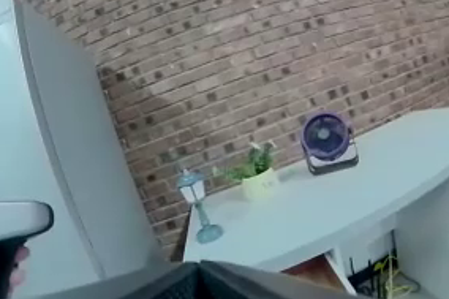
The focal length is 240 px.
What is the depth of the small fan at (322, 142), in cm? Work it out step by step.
True span ≈ 15.2 cm
Opposite edges: (302, 148), (350, 136)
Span in pixels = √((350 - 302)² + (148 - 136)²) = 49 px
Distance from the camera = focal length · true span / span in pixels = 240 · 15.2 / 49 = 74.4 cm
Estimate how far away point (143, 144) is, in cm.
101.4
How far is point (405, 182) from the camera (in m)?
0.44
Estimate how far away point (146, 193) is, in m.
1.02
